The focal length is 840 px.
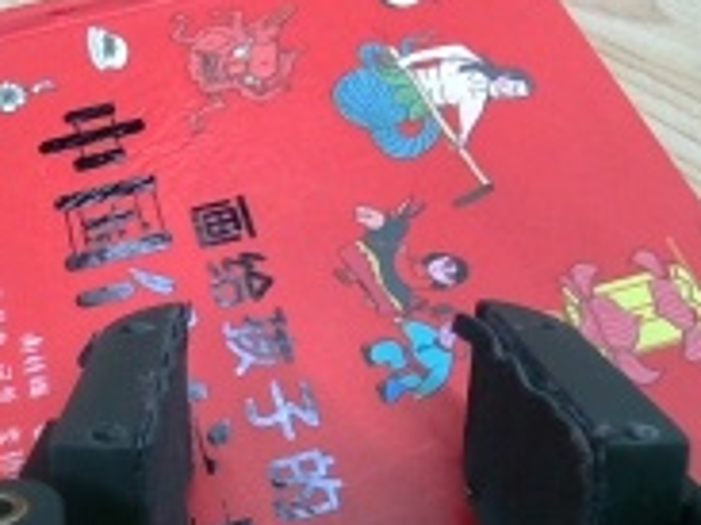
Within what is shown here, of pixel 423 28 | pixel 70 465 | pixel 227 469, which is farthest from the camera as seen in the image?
pixel 423 28

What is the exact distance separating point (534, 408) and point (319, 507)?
0.04 m

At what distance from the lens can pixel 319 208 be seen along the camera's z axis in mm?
134

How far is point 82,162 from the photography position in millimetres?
138

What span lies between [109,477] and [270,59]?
10.5cm

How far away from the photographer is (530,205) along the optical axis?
0.446 feet

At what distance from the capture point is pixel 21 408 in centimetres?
11.2

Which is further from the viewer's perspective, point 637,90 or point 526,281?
point 637,90

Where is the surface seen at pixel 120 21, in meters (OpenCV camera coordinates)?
(-0.044, -0.046, 0.159)

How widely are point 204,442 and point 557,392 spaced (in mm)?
54

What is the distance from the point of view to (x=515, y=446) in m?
0.08

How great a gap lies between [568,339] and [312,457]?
0.135 ft

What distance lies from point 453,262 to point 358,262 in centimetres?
1.4

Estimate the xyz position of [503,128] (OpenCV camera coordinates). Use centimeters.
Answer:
(2.5, -2.2, 14.5)

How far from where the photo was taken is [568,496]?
0.07m

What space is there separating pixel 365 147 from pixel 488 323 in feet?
0.19

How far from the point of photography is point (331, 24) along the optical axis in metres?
0.16

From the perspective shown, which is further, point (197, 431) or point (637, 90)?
point (637, 90)

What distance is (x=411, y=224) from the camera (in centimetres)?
13.3

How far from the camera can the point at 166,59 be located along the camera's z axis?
0.15 m

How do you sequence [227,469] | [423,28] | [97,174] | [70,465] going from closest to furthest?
[70,465] < [227,469] < [97,174] < [423,28]

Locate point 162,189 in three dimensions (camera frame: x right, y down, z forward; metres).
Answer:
(-0.031, -0.012, 0.135)

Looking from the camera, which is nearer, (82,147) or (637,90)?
(82,147)
